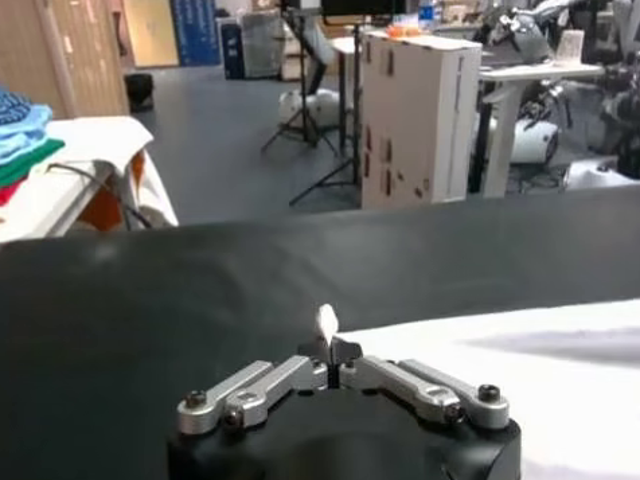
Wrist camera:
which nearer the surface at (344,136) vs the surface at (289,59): The surface at (344,136).
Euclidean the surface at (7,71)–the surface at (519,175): 2.6 meters.
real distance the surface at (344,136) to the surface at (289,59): 3.0 meters.
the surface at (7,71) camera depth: 1.7 meters.
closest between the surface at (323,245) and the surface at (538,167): The surface at (323,245).
